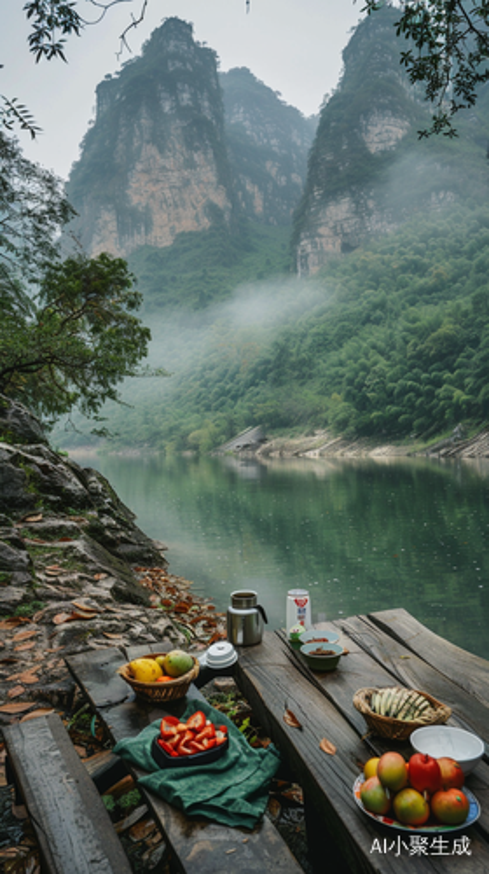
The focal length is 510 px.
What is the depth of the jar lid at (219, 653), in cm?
238.1
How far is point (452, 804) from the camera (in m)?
1.27
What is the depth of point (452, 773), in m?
1.35
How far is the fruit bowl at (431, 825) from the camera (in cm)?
128.0
